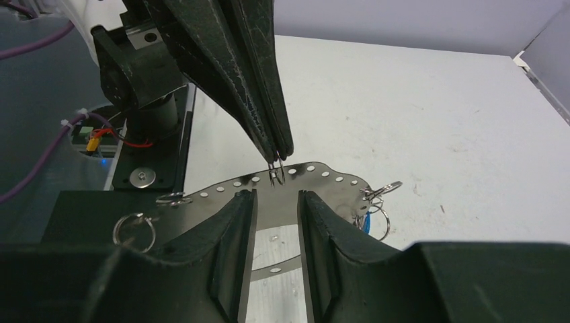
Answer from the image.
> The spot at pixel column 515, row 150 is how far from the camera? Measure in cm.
49.7
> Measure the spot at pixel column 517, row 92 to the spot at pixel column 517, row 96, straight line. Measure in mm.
14
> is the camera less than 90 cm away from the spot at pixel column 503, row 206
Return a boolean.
True
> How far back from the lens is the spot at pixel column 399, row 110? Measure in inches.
20.1
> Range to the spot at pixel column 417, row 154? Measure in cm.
45.5
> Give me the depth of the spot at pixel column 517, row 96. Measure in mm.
595
